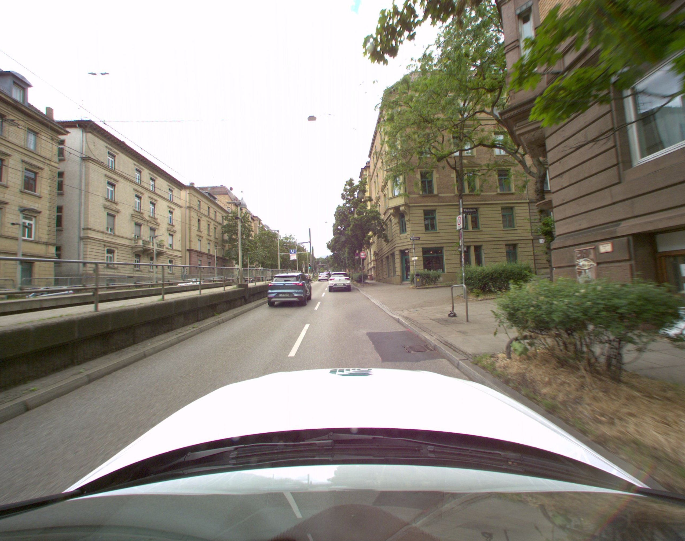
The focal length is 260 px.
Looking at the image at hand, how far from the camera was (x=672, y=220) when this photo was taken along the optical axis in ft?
13.8

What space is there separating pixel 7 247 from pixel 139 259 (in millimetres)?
12419

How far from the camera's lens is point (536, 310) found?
284 centimetres

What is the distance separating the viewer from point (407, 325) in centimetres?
681

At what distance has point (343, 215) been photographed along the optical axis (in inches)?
1000

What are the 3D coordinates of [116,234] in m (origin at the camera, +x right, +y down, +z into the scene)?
(-23.77, -3.76, 27.83)

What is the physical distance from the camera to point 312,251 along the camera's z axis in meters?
57.0

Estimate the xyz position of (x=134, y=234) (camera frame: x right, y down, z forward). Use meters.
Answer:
(-24.10, -4.11, 30.69)

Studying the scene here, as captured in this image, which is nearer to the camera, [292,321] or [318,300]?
[292,321]

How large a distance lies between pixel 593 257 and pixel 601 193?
4.38 feet

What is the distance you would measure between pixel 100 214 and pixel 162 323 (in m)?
28.8

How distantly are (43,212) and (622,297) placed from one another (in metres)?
32.6

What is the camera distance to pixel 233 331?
7.03 meters

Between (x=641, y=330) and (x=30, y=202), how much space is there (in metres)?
32.4

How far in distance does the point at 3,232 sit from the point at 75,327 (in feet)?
80.3

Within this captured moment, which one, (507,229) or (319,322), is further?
(507,229)

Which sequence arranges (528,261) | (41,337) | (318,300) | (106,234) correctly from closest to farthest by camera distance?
1. (41,337)
2. (528,261)
3. (318,300)
4. (106,234)

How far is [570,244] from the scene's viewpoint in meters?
6.13

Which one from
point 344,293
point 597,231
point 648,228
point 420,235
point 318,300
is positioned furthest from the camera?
point 420,235

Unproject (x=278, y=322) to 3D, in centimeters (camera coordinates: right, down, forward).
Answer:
(-199, 160, 812)

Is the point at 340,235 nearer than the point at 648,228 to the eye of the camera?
No

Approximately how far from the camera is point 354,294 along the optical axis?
1791 centimetres

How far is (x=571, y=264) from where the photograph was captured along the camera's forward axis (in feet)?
19.9
